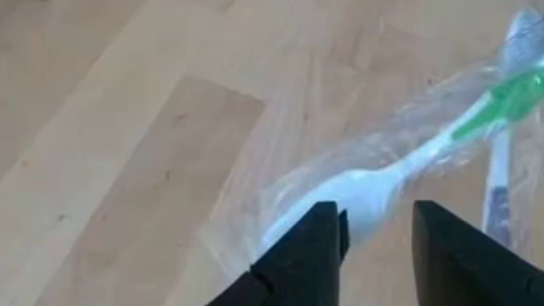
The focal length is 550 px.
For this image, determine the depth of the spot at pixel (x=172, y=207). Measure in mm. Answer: 261mm
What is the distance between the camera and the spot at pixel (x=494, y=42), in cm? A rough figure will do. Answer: 34cm
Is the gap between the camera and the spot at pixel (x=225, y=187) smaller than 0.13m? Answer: No
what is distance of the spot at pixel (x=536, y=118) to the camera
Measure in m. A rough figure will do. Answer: 0.31m
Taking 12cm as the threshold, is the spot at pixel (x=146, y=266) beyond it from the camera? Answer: Yes
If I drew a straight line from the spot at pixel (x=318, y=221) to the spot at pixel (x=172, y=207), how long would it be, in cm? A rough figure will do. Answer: 18cm
